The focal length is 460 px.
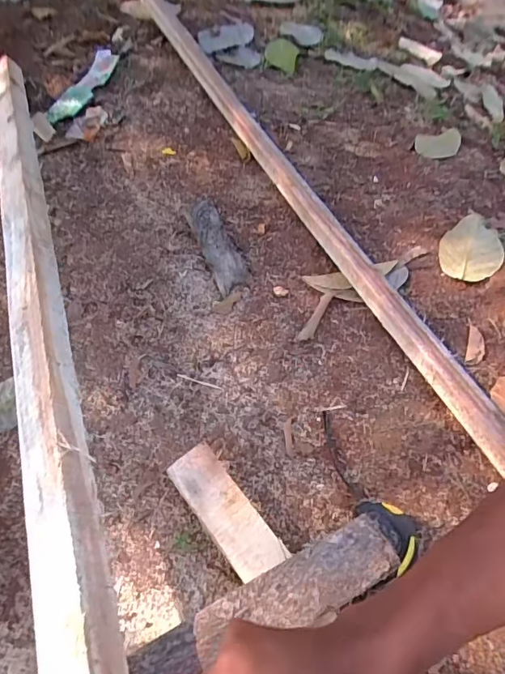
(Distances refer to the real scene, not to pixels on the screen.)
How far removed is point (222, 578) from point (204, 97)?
3.092 feet

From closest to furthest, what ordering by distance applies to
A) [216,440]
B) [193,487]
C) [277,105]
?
1. [193,487]
2. [216,440]
3. [277,105]

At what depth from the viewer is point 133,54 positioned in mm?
1145

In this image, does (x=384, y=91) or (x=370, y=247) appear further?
(x=384, y=91)

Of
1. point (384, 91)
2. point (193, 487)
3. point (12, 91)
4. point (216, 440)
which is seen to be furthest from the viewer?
point (384, 91)

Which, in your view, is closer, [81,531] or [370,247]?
[81,531]

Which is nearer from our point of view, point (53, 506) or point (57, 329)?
point (53, 506)

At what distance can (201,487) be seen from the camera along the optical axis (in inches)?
20.25

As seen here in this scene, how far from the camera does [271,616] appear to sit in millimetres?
422

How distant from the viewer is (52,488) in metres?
0.429

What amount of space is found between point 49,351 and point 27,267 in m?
0.153

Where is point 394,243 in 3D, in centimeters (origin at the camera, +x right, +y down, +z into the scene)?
(24.4, -16.1, 79.1)

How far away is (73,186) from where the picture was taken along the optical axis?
2.851 ft

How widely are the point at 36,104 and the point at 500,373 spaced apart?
106.2cm

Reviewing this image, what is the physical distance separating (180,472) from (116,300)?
314 mm

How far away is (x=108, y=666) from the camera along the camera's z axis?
1.166 feet

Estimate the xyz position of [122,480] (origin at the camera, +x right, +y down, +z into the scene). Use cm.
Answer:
(-15.9, 17.5, 56.2)

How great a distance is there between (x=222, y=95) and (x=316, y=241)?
472 mm

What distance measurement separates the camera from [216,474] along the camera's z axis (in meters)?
0.522

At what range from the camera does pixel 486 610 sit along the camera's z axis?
0.286 meters

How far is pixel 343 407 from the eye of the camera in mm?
615

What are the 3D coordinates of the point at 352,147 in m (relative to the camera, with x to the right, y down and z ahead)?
(0.208, -0.394, 0.957)

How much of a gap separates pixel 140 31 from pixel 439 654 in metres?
1.415
